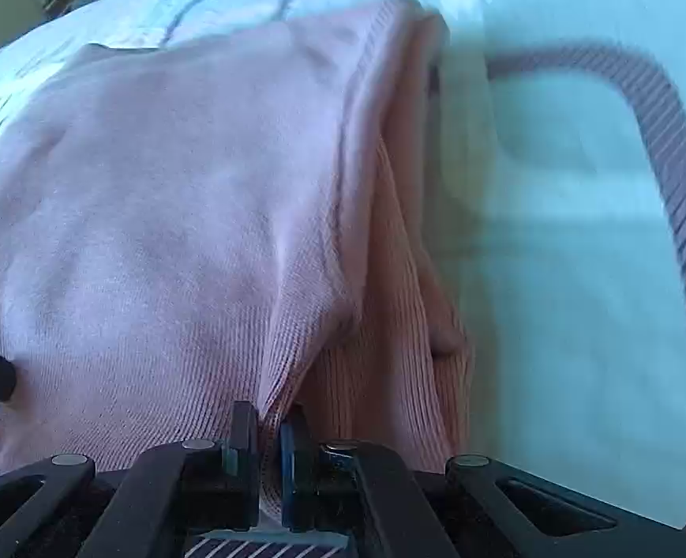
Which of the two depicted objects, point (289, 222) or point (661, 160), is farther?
point (661, 160)

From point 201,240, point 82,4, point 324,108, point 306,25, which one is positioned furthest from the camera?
point 82,4

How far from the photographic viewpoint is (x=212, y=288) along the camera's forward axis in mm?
175

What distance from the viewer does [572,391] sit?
16.2cm

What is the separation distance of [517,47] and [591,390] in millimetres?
191

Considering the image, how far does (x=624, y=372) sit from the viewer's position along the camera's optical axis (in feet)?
0.53

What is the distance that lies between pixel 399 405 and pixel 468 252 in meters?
0.07

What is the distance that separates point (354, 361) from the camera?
159mm

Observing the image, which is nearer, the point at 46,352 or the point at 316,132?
the point at 46,352

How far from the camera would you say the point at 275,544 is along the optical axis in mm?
157

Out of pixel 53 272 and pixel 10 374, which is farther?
pixel 53 272

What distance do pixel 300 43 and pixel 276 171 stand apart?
9.5 cm

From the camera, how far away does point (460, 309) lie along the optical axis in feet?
0.63

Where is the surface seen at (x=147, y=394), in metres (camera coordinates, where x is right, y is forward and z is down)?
(-0.055, 0.158, 0.033)

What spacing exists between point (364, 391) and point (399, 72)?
0.14 metres

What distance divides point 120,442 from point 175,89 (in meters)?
0.18

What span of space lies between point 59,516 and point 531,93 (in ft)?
0.82

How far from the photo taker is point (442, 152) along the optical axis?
0.802 ft

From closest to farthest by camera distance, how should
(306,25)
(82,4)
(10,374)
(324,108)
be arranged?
(10,374) → (324,108) → (306,25) → (82,4)

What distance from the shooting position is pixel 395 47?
0.24 metres

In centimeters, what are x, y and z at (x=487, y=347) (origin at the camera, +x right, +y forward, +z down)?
(4.5, 18.1, 2.1)

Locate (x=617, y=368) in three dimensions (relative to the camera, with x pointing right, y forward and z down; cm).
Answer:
(8.3, 16.1, 2.6)

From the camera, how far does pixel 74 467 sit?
0.08 m
